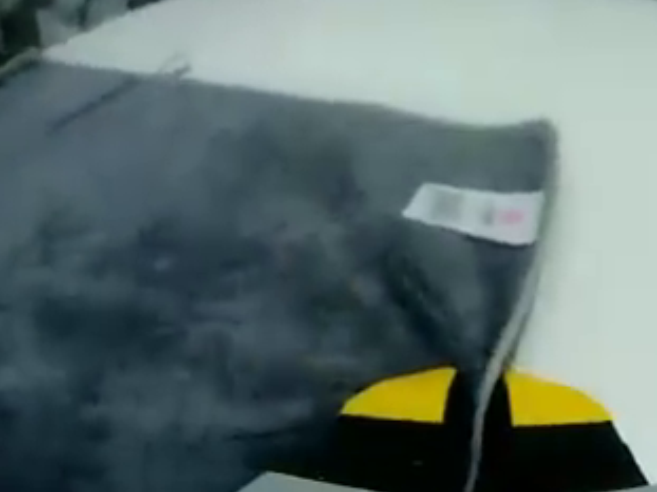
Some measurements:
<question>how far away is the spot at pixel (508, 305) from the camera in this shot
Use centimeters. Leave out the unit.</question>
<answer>14.3</answer>
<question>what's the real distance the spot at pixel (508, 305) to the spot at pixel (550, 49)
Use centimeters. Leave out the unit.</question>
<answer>32.8</answer>
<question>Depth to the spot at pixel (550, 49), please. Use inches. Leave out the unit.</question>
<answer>13.9</answer>
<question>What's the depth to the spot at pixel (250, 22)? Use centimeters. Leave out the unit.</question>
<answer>54.9</answer>
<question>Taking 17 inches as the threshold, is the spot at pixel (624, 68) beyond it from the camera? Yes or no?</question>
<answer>No</answer>
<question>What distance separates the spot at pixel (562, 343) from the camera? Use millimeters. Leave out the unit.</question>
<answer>132</answer>
